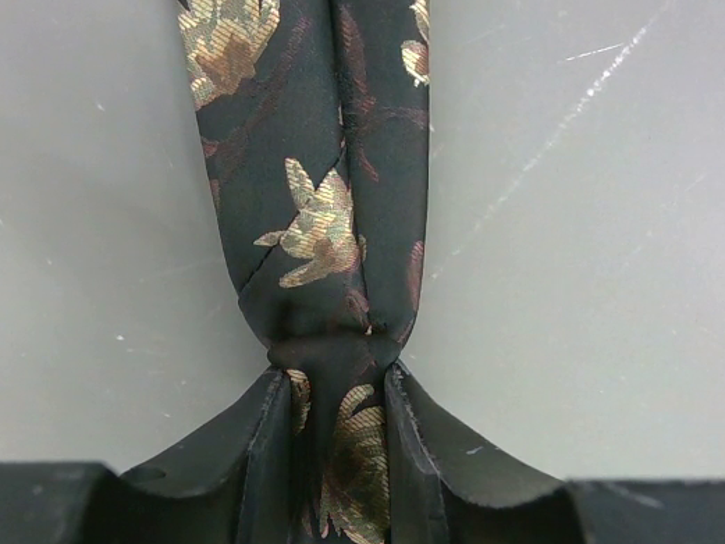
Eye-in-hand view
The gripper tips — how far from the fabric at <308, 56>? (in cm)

7.9 centimetres.

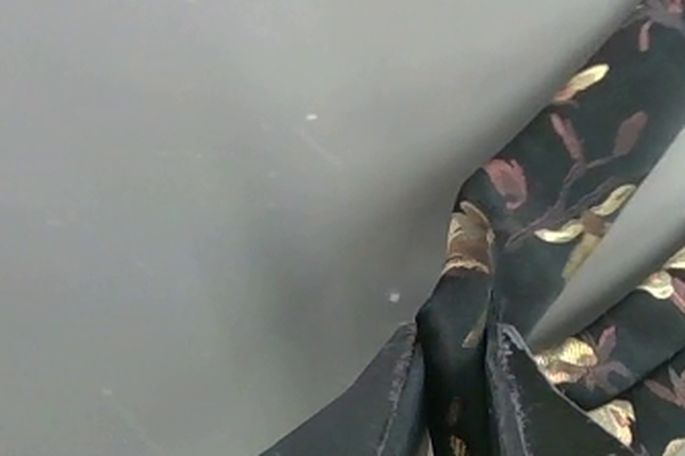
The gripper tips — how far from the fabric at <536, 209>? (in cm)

4.8 centimetres.

